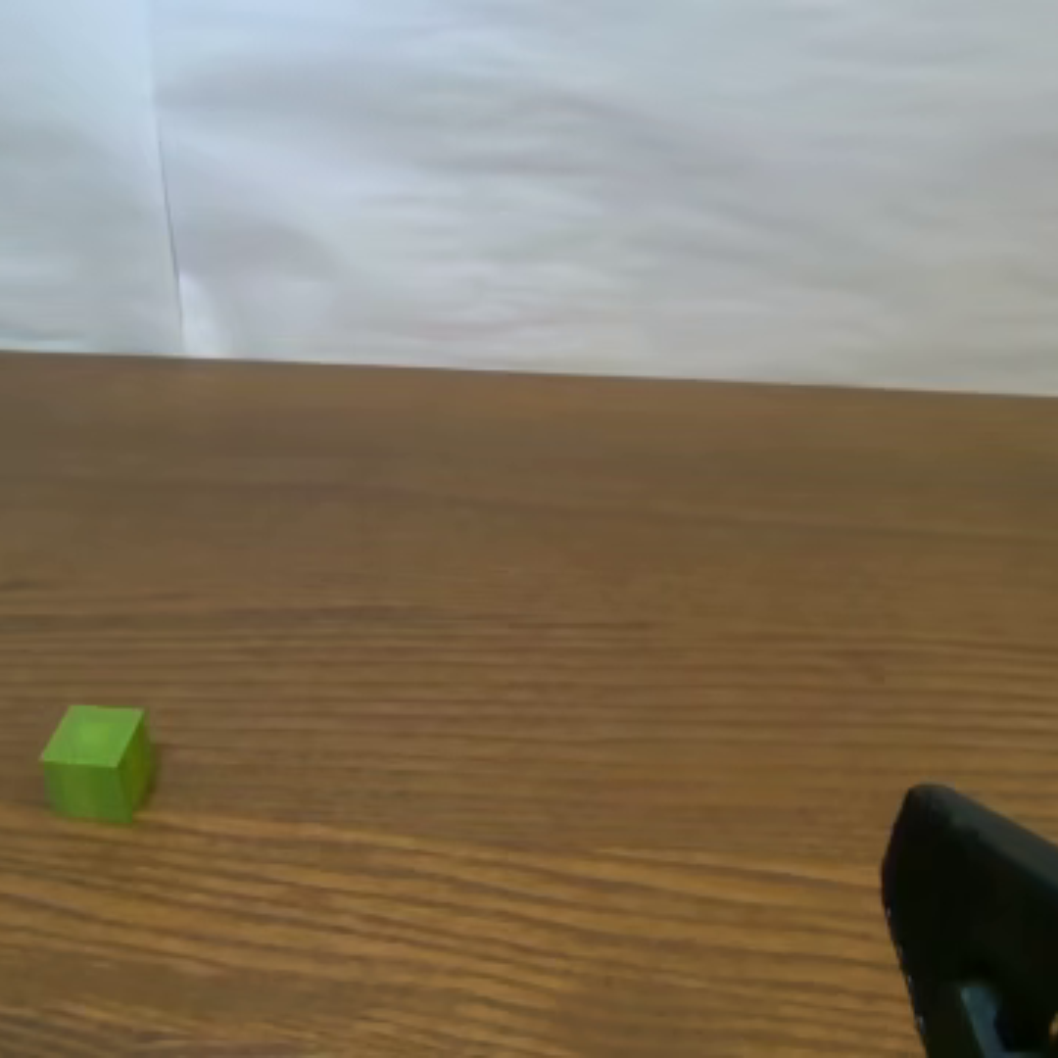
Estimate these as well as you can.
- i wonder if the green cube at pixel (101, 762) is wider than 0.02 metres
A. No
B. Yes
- B
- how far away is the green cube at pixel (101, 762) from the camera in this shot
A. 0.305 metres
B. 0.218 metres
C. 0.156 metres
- A
